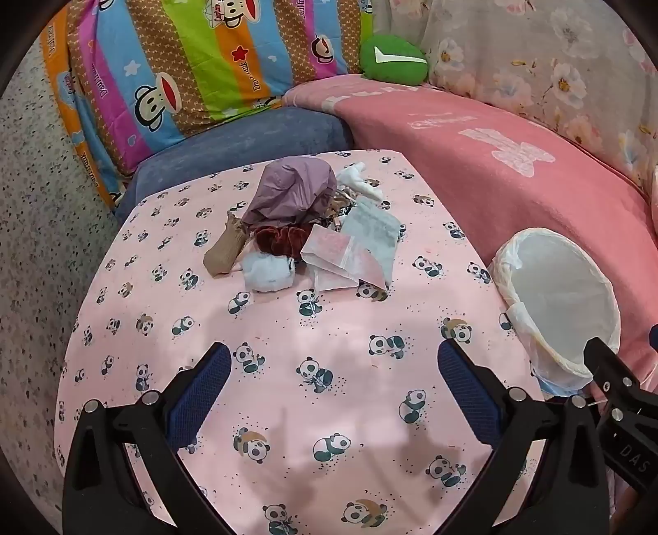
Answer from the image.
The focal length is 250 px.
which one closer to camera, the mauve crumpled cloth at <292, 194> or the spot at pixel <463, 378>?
The spot at pixel <463, 378> sits closer.
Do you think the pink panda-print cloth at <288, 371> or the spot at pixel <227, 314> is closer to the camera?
The closer one is the pink panda-print cloth at <288, 371>.
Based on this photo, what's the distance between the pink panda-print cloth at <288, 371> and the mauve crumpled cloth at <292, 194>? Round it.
Close to 0.18 m.
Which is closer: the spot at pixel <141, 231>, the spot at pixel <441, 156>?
Looks like the spot at pixel <141, 231>.
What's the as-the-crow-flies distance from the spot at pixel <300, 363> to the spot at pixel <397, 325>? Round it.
approx 0.10 m
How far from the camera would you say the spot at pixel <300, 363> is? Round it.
The camera is 0.23 m from the spot at pixel <300, 363>.
